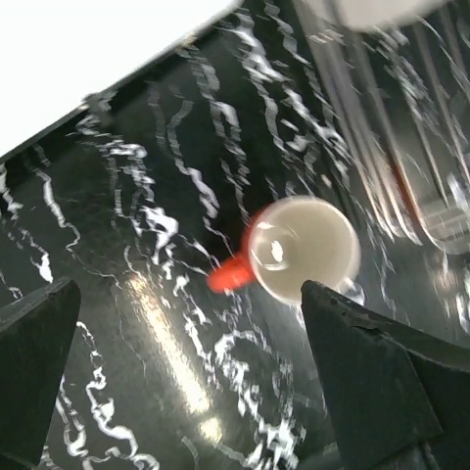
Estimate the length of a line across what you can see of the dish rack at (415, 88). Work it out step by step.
Actual size ≈ 21.8 cm
Opposite edges: (400, 24), (400, 235)
Apparent size = 235 - 24 = 211 px
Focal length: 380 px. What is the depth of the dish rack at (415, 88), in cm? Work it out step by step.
Depth = focal length × actual size / apparent size = 380 × 21.8 / 211 = 39.3 cm
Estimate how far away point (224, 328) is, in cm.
39.2
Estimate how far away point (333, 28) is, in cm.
38.8
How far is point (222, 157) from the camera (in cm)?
38.8
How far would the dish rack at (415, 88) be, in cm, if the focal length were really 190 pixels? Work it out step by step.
Depth = focal length × actual size / apparent size = 190 × 21.8 / 211 = 19.6 cm
